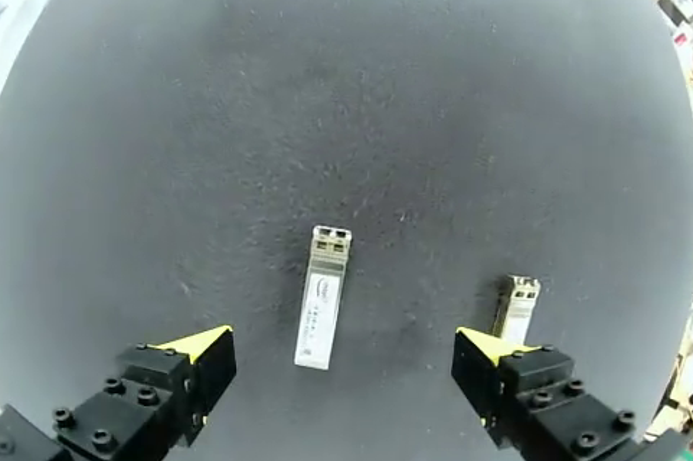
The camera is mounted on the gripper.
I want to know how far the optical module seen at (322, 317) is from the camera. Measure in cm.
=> 11 centimetres.
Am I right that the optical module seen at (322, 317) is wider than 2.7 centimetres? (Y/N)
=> N.
